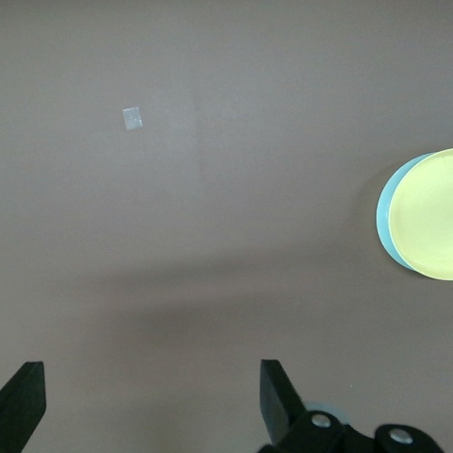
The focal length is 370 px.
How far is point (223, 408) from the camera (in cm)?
58.8
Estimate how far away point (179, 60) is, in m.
0.52
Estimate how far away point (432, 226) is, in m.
0.52
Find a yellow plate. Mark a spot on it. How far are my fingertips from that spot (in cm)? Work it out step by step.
Where the fingertips would meet: pixel (152, 368), depth ≈ 16.4 cm
Yellow plate: pixel (438, 215), depth ≈ 51.8 cm
Forward = object depth - fingertip depth = 51.8 - 16.4 = 35.4 cm
Right of the fingertips ≈ 38.6 cm
Down from the fingertips ≈ -8.4 cm
Total distance = √(forward² + right² + down²) = √(35.4² + 38.6² + (-8.4)²) = 53.0 cm
